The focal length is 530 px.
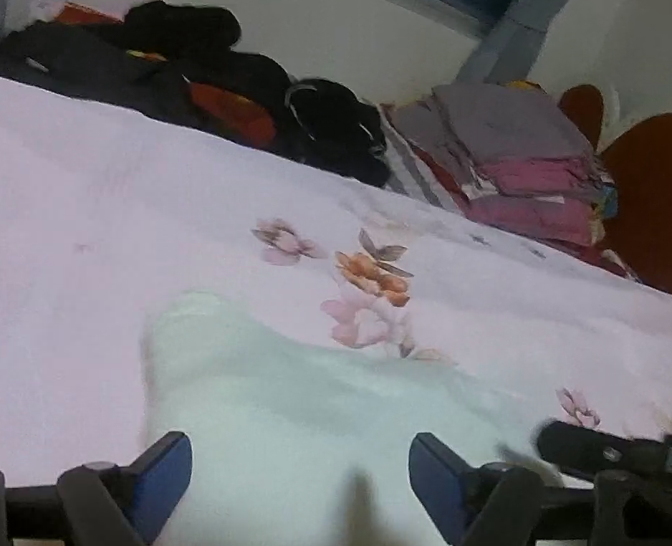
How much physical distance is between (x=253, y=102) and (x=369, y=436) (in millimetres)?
1017

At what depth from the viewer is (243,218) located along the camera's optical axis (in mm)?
358

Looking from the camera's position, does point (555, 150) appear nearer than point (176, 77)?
No

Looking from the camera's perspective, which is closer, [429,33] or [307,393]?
[307,393]

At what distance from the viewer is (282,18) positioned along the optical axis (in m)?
1.68

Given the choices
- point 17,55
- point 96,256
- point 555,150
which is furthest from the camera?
point 555,150

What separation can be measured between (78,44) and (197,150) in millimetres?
652

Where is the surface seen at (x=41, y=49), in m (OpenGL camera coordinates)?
(-0.517, 0.414, -0.791)

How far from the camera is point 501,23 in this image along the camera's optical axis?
1.80 m

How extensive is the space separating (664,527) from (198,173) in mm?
370

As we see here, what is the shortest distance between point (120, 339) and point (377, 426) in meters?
0.13

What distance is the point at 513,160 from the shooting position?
146.4cm

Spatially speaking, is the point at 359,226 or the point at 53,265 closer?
the point at 53,265

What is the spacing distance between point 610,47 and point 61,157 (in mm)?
2211

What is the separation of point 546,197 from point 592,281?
3.121 ft

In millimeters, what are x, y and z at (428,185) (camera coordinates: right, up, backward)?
(248, 234, -1402)

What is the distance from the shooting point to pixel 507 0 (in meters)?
1.83

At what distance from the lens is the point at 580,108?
1.89 m

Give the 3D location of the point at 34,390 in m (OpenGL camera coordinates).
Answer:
(-0.125, -0.047, -0.193)

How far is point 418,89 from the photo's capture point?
1948 mm

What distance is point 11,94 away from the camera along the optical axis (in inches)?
14.28

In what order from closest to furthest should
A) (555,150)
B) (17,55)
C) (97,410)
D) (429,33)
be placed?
(97,410) < (17,55) < (555,150) < (429,33)

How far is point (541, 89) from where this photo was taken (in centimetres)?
186.7
